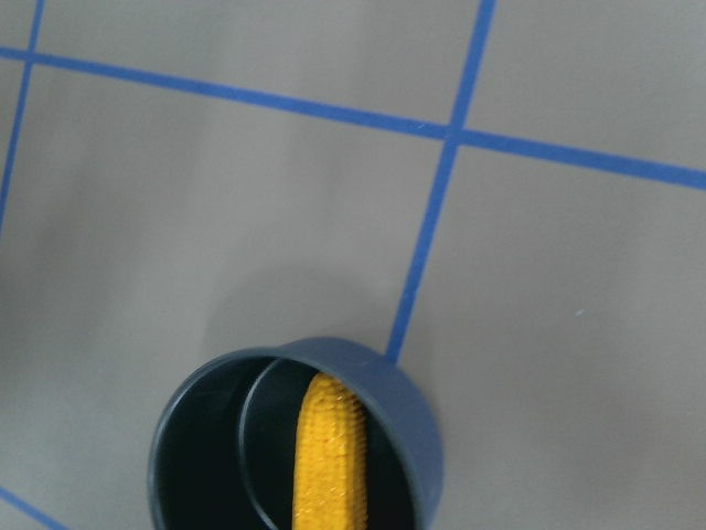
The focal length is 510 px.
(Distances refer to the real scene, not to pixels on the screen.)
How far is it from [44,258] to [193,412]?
0.247m

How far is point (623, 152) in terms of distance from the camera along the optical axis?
11.55 inches

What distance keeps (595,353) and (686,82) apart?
161 millimetres

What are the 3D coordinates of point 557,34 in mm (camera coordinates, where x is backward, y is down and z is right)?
(-305, -137, 123)

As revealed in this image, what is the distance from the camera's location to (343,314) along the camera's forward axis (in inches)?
14.11

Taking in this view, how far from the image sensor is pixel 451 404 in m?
0.332

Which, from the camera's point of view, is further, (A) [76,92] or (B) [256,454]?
(A) [76,92]

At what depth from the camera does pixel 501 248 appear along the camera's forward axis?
31.9cm

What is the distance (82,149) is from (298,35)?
22.2cm

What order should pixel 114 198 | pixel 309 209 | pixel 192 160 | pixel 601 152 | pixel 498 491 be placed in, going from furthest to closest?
pixel 114 198 → pixel 192 160 → pixel 309 209 → pixel 498 491 → pixel 601 152

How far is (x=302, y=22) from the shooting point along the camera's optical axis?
36.7 centimetres

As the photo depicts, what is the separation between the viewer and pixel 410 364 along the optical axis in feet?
1.120

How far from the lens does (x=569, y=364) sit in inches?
12.05

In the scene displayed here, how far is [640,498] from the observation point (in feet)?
0.963

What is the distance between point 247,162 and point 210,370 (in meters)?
0.166

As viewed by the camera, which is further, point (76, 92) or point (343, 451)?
point (76, 92)

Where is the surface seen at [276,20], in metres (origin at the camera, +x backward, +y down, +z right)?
(-0.375, -0.179, -0.057)

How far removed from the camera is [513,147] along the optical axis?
0.316 m

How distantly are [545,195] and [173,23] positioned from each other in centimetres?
31.8

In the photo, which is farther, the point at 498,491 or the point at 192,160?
the point at 192,160

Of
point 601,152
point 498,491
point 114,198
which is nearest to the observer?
point 601,152

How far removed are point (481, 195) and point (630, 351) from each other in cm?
12.6

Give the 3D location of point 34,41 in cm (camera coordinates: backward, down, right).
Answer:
(-46.5, -20.4, -29.3)
